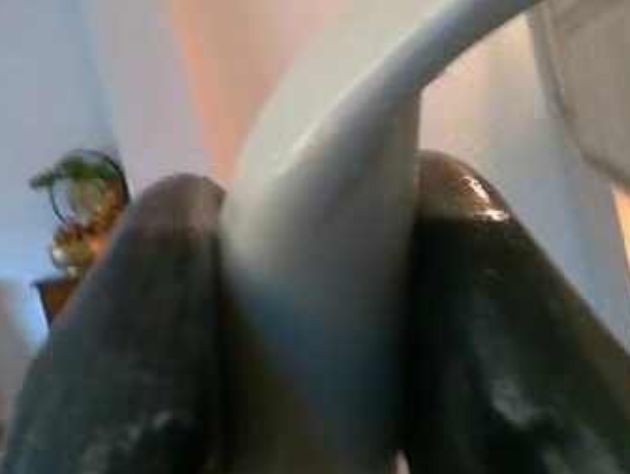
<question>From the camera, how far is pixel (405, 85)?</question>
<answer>roughly 0.062 m</answer>
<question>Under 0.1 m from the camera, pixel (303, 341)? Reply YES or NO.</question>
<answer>YES</answer>
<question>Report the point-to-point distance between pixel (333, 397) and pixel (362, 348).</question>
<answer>roughly 0.006 m</answer>
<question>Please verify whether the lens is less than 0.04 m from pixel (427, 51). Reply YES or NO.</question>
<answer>NO</answer>
